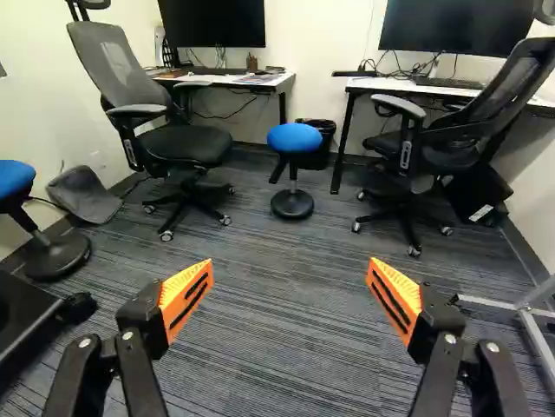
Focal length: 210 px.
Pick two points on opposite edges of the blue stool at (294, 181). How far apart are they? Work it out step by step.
Physical size: about 59.7 cm
Opposite edges: (294, 123), (294, 218)
Apparent size = 218 - 123 = 95 px
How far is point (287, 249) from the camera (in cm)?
128.8
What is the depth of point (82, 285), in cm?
108.9
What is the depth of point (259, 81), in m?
1.437
